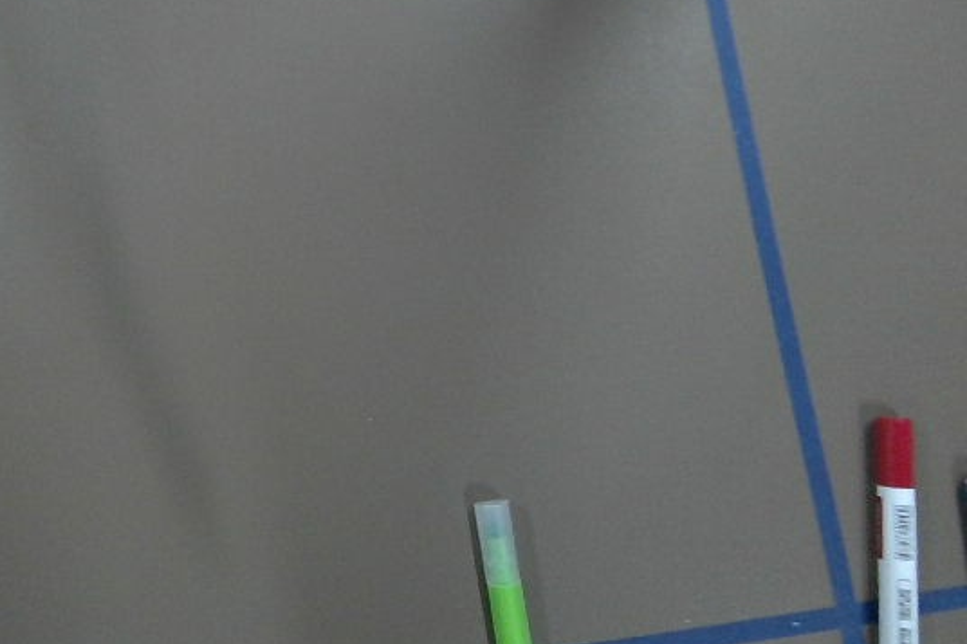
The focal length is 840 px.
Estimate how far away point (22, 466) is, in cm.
39.0
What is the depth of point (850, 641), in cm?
38.4
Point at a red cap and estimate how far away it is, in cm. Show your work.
Position in the image: (892, 430)
Endpoints: (893, 417), (893, 486)
Apparent size = 486 - 417 = 69 px
Actual size ≈ 3.1 cm
Depth = focal length * actual size / apparent size = 840 * 3.1 / 69 = 37.7 cm
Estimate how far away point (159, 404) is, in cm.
39.3
